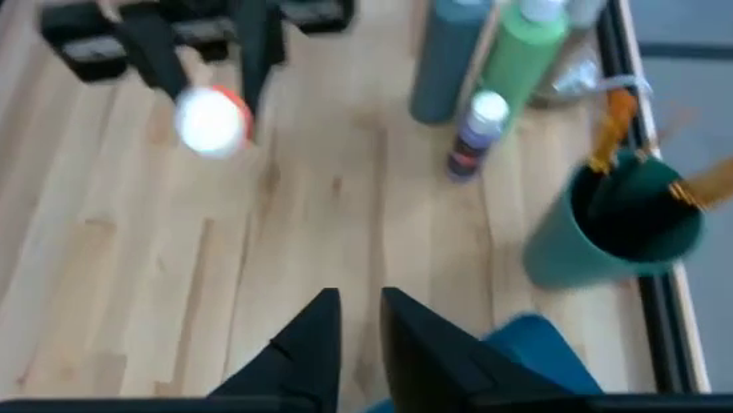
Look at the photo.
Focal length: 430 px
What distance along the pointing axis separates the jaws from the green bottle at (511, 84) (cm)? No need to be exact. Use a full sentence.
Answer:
Only counting the approach direction, the green bottle at (511, 84) is forward of the fingertip plane by 29 centimetres.
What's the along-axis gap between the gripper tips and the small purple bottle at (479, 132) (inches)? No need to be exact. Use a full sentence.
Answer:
Measured along the approach axis, the fingertips are short of the small purple bottle at (479, 132) by 10 inches.
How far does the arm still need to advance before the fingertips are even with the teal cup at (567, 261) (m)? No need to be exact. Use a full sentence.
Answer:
Along where the gripper points, the separation between its tips and the teal cup at (567, 261) is 0.19 metres.
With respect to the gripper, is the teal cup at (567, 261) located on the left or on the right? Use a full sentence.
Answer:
In the photo, the teal cup at (567, 261) is found to the right of the gripper.
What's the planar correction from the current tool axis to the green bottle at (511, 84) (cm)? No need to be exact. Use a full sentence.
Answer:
The alignment correction needed for the green bottle at (511, 84) in gripper coordinates is 14 centimetres right and 5 centimetres up.
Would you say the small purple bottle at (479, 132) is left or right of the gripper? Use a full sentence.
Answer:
With the gripper as reference, the small purple bottle at (479, 132) sits to the right.
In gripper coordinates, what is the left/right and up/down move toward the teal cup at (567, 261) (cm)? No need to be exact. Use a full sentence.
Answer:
The in-plane displacement from the gripper axis to the teal cup at (567, 261) amounts to 16 centimetres right and 7 centimetres down.
